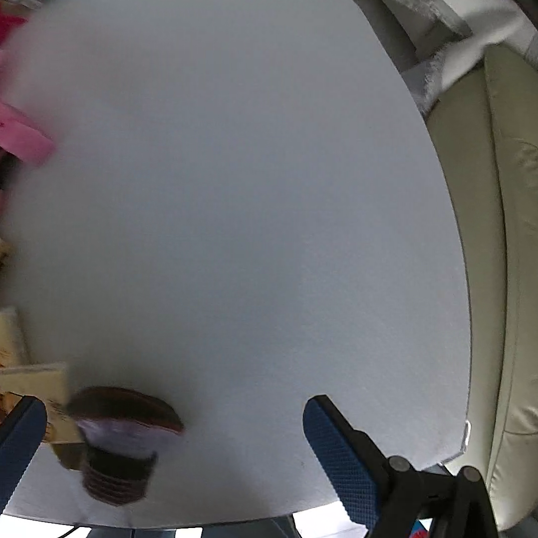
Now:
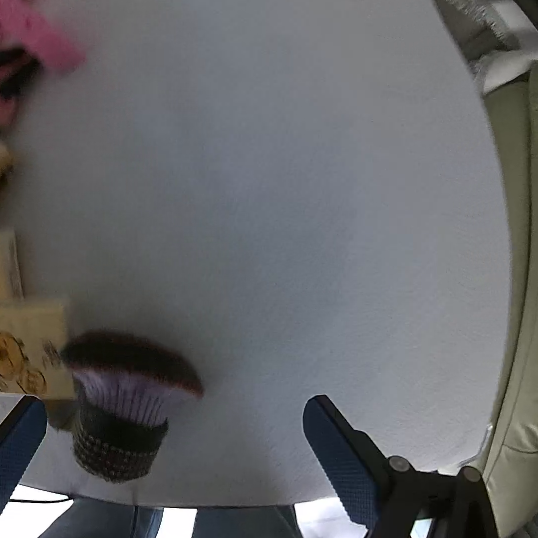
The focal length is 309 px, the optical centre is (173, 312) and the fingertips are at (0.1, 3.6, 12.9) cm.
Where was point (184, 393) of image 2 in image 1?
[167, 432]
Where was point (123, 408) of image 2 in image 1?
[118, 447]
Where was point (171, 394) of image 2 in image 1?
[156, 433]
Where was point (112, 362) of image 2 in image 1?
[105, 411]
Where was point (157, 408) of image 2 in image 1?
[145, 444]
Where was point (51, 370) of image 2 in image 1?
[59, 421]
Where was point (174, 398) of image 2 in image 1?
[159, 436]
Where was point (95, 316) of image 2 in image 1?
[89, 376]
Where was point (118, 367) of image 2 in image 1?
[110, 415]
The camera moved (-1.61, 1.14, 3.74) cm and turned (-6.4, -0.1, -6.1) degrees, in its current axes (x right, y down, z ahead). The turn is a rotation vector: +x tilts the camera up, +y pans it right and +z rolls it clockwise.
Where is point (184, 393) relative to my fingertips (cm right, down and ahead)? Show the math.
Same point in image 1: (167, 432)
Lens distortion: small
With the camera's turn undone = (167, 432) rotated by (6.4, 0.1, 6.1) degrees = (157, 393)
Shift in x = 157 - 184 = -27 px
Pixels from centre = 157 - 173 = -16 px
Depth = (focal length · move right - pixels from centre · move ahead) / shift = (309 · (-1.61) - (-16) · 3.74) / (-27) = (-497.49 - (-59.84)) / (-27) = -437.65 / (-27) = 16.2 cm
Right of the camera ≈ 0.6 cm
Down from the camera ≈ 4.4 cm
From the fingertips = (right, down, depth) - fingertips = (0.6, 4.4, 16.2) - (0.1, 3.6, 12.9) = (0.5, 0.8, 3.3) cm
Between the fingers? no
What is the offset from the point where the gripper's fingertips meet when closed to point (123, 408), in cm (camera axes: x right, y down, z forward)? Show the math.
Same point in image 1: (118, 447)
Lens distortion: too large to triangulate
Depth ≈ 14.6 cm
Right of the camera ≈ -2.5 cm
Down from the camera ≈ 4.8 cm
From the fingertips = (right, down, depth) - fingertips = (-2.5, 4.8, 14.6) - (0.1, 3.6, 12.9) = (-2.6, 1.2, 1.7) cm
Between the fingers? maybe
